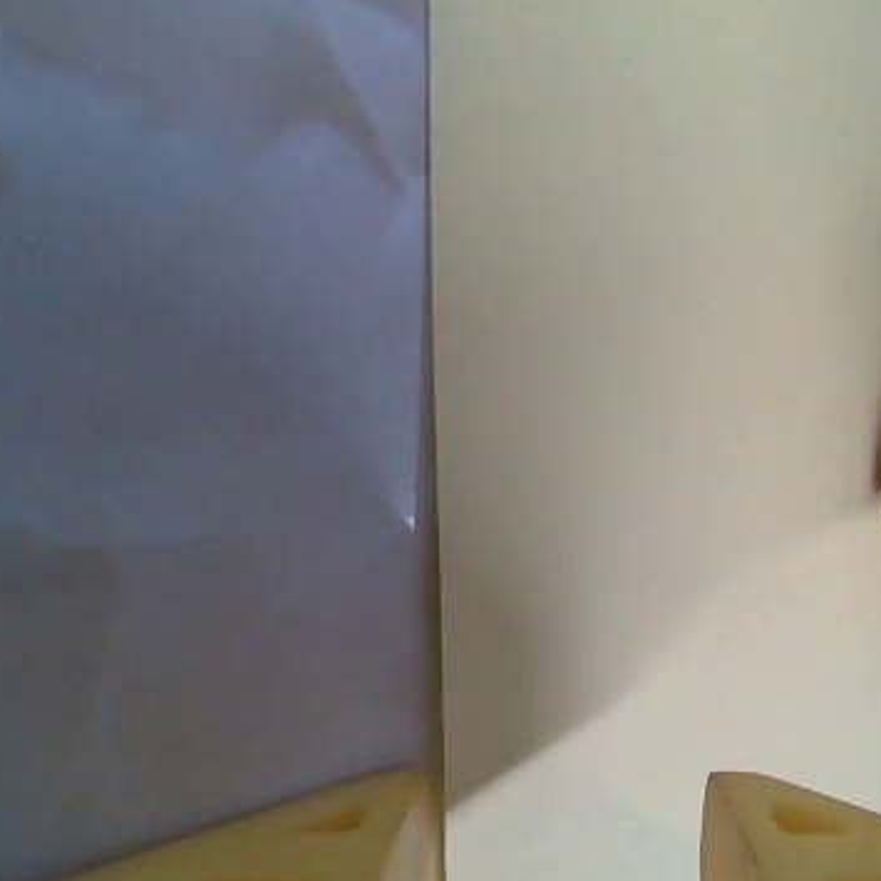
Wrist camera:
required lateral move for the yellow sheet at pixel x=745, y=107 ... right
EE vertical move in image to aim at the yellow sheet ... up
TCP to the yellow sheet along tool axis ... 3.2cm
